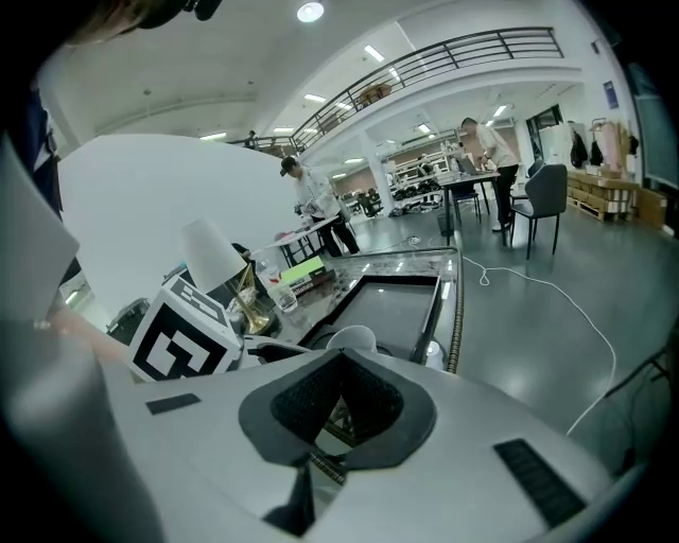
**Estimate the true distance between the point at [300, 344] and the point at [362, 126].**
4.53 metres

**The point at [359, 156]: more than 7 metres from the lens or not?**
No

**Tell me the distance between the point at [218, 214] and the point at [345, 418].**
2.54 metres

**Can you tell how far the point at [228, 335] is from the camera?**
0.09 metres

